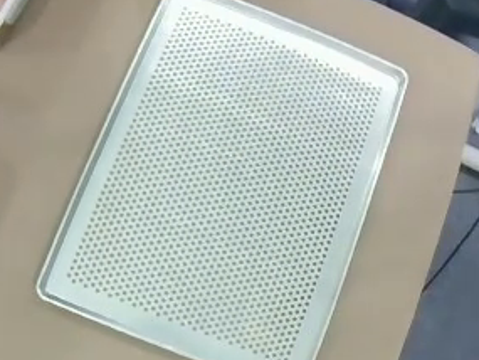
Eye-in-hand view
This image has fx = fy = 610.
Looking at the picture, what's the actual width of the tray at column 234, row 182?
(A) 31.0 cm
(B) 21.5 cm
A
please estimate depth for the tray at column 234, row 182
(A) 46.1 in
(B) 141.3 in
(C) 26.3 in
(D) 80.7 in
C
